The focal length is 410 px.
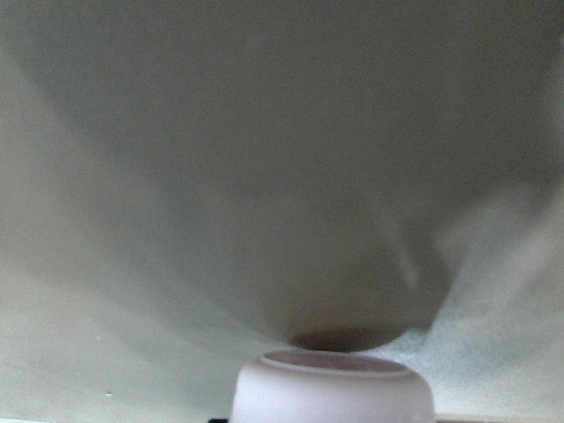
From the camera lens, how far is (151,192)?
0.251ft

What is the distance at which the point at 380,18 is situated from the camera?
4.6 centimetres

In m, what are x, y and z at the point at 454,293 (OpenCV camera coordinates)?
(0.042, 0.020, 0.100)

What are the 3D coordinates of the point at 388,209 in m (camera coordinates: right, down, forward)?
(0.019, 0.000, 0.075)

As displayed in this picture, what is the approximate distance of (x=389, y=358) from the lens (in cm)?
14.8

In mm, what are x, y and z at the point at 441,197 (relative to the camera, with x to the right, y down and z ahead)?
(28, -2, 71)

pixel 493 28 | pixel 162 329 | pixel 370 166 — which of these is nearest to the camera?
pixel 493 28

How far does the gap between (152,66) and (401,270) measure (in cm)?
6.8

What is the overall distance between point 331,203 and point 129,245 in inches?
1.95

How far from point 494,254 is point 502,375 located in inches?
3.89

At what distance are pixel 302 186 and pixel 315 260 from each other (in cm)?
2.7

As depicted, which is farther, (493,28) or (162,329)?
(162,329)

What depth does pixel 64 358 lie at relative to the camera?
19.4cm

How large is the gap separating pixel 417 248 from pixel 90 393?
26.8cm

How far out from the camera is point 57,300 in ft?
0.423

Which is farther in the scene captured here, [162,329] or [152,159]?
[162,329]

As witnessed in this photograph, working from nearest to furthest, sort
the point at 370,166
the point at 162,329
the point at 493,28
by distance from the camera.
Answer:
the point at 493,28 < the point at 370,166 < the point at 162,329

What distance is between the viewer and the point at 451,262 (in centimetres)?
8.8

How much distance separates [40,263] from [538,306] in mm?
129

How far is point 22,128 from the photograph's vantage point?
0.065 meters

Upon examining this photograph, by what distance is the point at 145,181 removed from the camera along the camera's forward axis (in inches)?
2.91

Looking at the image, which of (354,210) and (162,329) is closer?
(354,210)

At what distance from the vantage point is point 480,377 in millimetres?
160
